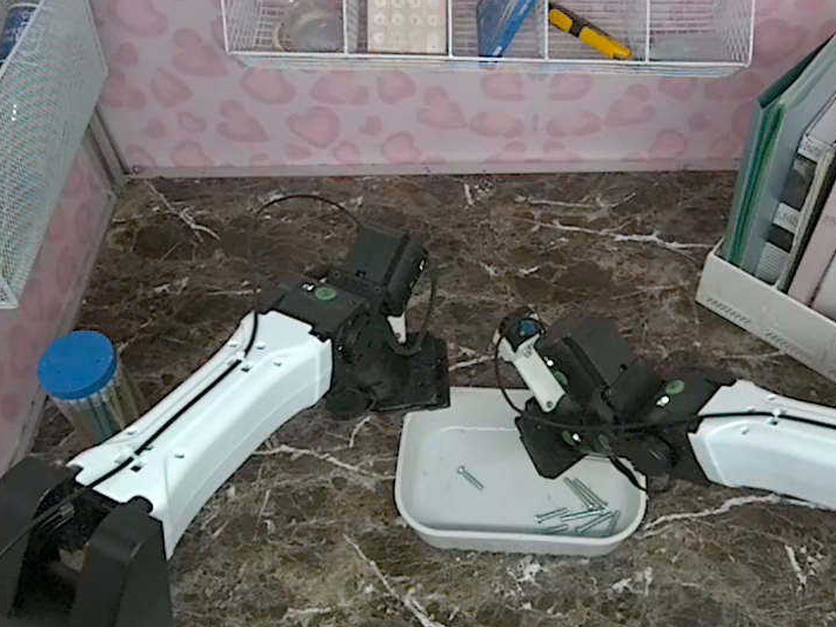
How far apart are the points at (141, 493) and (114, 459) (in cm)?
3.0
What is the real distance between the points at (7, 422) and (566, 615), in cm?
66.9
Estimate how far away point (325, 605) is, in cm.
86.1
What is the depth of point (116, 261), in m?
1.14
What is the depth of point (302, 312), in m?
0.61
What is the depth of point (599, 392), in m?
0.69
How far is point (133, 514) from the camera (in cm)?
45.0
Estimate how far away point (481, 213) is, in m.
1.19
